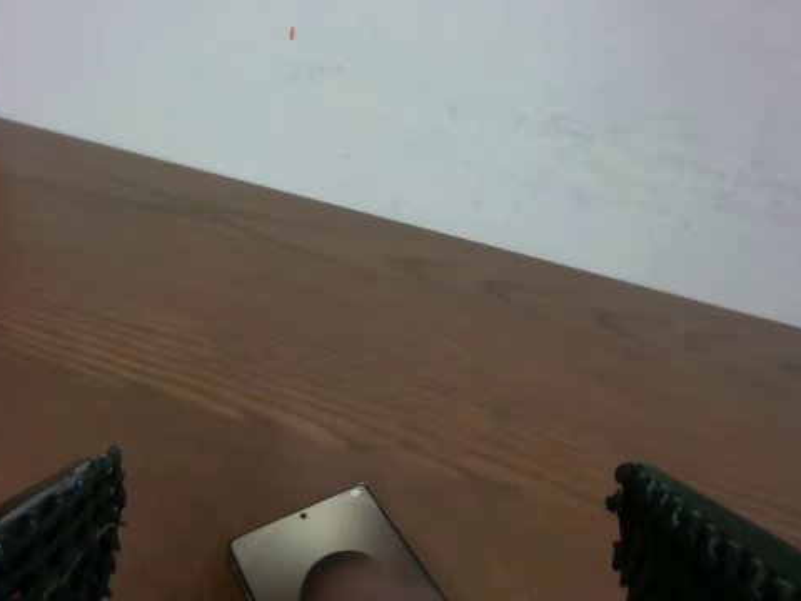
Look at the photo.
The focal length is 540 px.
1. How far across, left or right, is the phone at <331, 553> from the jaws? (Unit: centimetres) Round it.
Probably 2 cm left.
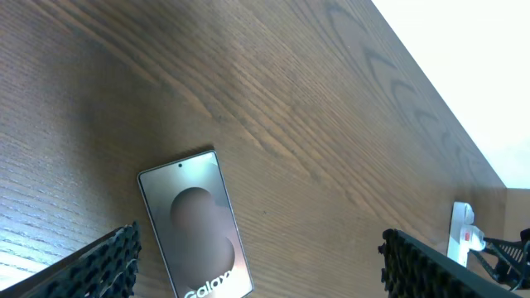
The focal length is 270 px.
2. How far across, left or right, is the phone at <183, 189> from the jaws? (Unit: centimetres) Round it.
Probably 8 cm left.
